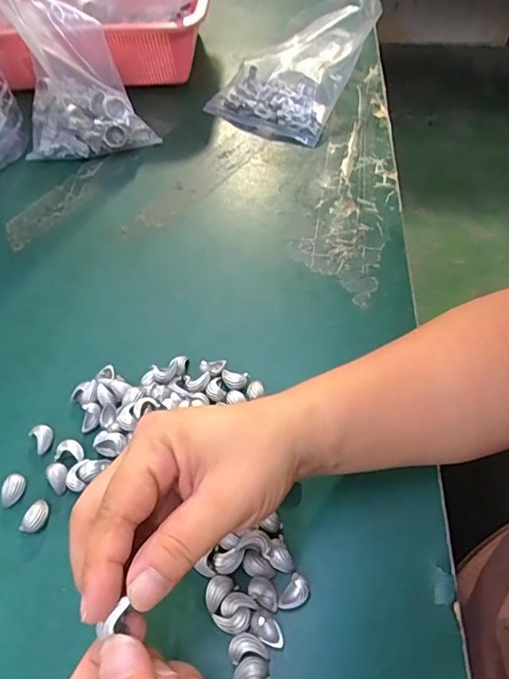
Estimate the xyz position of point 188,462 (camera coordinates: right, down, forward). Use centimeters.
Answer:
(-2.8, 5.3, 21.3)

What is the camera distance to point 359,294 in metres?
0.398

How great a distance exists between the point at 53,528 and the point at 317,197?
35.2 centimetres

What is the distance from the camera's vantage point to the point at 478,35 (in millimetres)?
2039

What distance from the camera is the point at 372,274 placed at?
0.410 metres

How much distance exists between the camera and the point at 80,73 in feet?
1.606

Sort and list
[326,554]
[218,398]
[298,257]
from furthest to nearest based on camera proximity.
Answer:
[298,257] → [218,398] → [326,554]

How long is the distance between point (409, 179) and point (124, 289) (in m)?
1.351

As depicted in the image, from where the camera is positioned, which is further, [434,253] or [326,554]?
[434,253]

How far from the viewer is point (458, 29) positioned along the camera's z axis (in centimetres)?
198.5

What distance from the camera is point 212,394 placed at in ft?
1.117

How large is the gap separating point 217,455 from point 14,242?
34.8 cm

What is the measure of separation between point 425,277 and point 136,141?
104.0 cm

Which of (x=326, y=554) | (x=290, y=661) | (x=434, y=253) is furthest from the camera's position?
(x=434, y=253)

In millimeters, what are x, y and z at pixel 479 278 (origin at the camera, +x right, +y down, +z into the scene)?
(620, -169, 1370)

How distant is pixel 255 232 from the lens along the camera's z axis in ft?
1.474

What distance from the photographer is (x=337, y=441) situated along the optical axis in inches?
9.79

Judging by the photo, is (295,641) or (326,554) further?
(326,554)

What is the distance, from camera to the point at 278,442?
22.4cm

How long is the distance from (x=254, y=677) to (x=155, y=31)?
0.578 metres

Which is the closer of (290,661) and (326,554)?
(290,661)

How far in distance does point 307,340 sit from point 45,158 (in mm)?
357

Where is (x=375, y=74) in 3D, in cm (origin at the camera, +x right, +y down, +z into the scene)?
(14.2, -31.1, 58.4)
